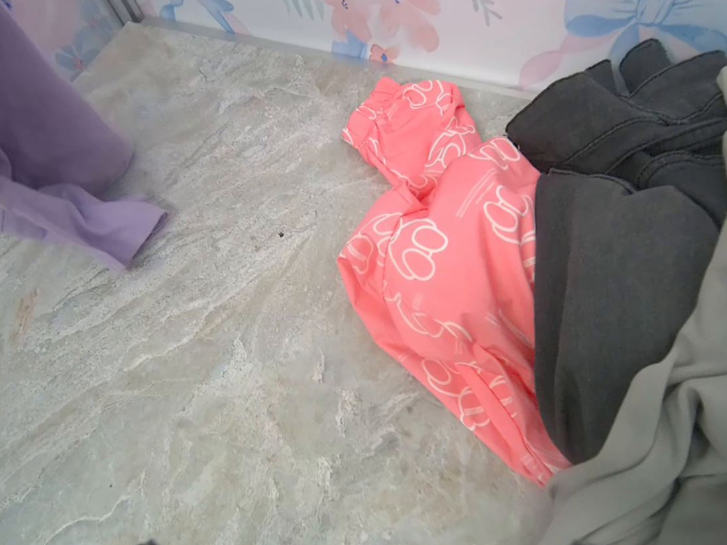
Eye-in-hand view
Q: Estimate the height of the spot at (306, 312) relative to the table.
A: 0.0 cm
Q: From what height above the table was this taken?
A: 33.4 cm
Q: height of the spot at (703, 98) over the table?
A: 8.3 cm
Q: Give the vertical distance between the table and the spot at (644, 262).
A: 11.8 cm
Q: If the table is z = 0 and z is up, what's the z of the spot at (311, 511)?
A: 0.0 cm
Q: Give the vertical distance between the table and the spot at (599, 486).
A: 8.2 cm
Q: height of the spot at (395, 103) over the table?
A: 2.3 cm
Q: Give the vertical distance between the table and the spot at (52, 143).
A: 6.3 cm
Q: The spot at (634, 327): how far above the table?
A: 11.3 cm
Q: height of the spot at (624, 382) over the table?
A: 10.5 cm
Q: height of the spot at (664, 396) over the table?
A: 11.3 cm
